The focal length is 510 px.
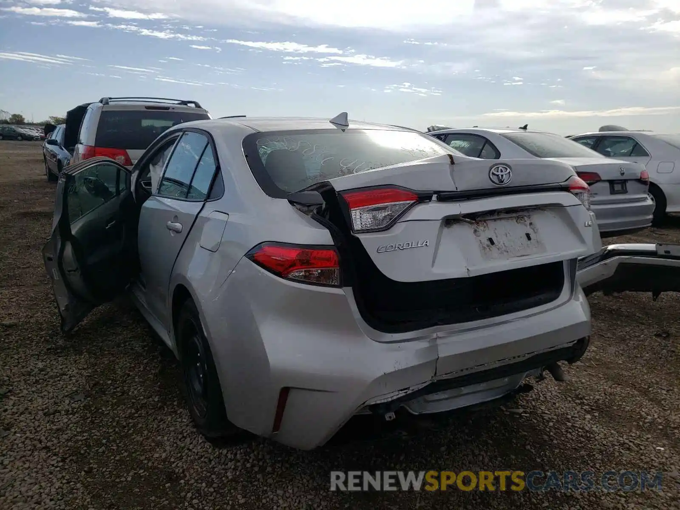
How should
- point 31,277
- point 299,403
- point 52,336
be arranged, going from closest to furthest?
point 299,403
point 52,336
point 31,277

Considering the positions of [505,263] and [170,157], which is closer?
[505,263]

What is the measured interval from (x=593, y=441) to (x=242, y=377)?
5.92 feet

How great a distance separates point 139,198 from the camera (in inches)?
151

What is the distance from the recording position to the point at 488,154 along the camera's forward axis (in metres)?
6.16

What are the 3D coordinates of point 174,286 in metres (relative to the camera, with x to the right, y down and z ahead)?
(-0.86, 0.16, 2.68)

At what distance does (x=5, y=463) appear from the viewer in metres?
2.40

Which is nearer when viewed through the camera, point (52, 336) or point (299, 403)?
point (299, 403)

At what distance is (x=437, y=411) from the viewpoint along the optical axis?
2.06 meters

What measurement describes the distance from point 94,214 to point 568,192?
3114 millimetres

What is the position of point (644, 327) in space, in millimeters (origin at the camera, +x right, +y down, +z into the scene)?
(2409, 571, 4066)

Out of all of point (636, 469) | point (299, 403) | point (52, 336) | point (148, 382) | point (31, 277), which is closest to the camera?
point (299, 403)

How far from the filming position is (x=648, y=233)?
25.5 feet

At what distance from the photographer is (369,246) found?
6.08 feet

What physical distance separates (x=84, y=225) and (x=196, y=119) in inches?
154

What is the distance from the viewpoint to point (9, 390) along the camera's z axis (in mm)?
3053

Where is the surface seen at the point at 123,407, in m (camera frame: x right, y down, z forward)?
(-1.23, 0.87, 2.92)

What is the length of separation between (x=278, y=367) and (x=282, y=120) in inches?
66.5

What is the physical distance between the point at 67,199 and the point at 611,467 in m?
3.48

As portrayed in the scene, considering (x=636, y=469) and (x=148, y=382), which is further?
(x=148, y=382)

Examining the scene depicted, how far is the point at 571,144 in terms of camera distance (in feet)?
21.6

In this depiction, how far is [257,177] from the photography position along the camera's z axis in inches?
92.8

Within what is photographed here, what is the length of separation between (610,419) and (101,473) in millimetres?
2590
